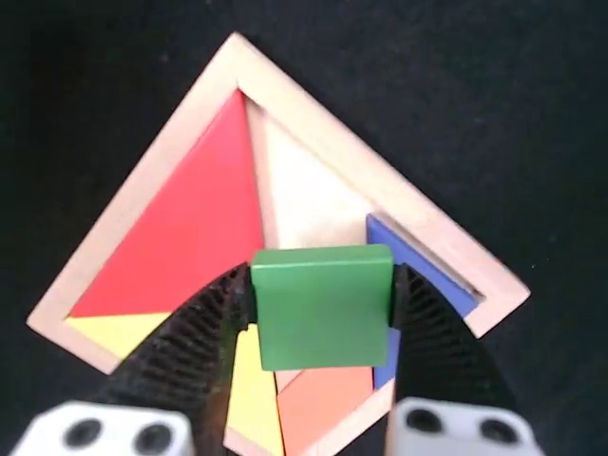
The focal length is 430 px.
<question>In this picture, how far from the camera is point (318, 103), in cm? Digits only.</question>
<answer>12.6</answer>
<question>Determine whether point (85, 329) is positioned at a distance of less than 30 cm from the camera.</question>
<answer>yes</answer>
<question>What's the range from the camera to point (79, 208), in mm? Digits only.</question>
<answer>139</answer>
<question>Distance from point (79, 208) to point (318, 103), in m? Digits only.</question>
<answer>0.083</answer>
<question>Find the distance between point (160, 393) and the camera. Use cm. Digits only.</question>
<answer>8.2</answer>
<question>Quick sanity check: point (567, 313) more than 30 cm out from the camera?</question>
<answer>no</answer>
